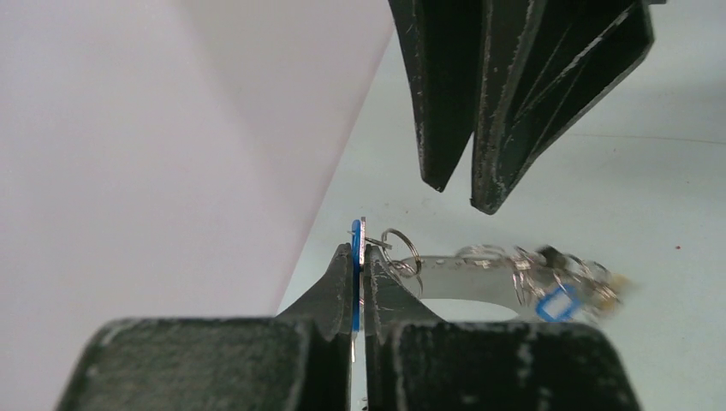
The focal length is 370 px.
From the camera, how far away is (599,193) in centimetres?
35.4

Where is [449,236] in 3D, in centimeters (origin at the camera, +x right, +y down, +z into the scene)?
(10.9, 4.0, 47.8)

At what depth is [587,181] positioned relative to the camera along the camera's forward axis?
0.366 meters

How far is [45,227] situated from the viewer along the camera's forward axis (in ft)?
1.744

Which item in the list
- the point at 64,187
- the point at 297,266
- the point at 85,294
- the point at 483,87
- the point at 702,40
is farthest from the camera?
the point at 297,266

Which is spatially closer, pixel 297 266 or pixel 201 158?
pixel 201 158

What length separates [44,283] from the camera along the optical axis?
0.547 meters

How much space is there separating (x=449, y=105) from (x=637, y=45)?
0.213ft

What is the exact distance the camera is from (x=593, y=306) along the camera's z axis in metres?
0.328

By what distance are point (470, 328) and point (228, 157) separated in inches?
26.08

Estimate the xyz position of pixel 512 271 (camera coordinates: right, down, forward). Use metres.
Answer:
(0.158, 0.070, 0.395)

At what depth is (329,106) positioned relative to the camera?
2.343ft

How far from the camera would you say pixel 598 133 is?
1.219 ft

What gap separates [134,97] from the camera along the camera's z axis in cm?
54.8

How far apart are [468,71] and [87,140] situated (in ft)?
1.944

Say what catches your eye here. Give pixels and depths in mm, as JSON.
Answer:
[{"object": "blue key", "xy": [356, 270], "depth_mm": 113}]

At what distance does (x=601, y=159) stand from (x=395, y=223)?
11.27 inches

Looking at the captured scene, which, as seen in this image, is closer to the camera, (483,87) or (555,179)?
(483,87)
